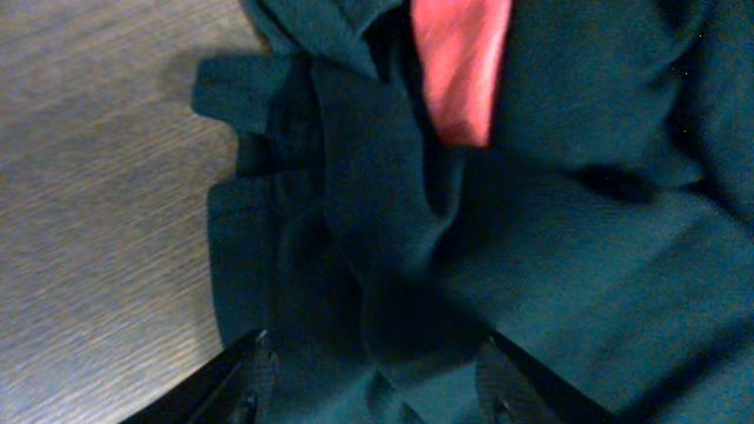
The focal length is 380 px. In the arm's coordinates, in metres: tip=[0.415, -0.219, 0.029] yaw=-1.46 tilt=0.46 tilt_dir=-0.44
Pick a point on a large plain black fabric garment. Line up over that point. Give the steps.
Large plain black fabric garment: at (559, 242)
Spot straight below the gripper: (372, 351)
Error right in the picture ~ 0.036 m
Error up in the picture ~ 0.029 m
Picture right, in the arm's axes = (cos(yaw), sin(yaw)) = (cos(-1.46), sin(-1.46)) = (0.111, -0.994)
Picture up, in the arm's axes = (-sin(yaw), cos(yaw)) = (0.994, 0.111)
Move = error right * picture right + error up * picture up = 0.036 * (0.111, -0.994) + 0.029 * (0.994, 0.111) = (0.033, -0.033) m
Target = tip + move = (0.415, -0.219) + (0.033, -0.033) = (0.448, -0.252) m
Length of the move = sqrt(0.033**2 + (-0.033)**2) = 0.047 m
Lined up before moving (within 0.02 m)? 0.047 >= 0.02, so no
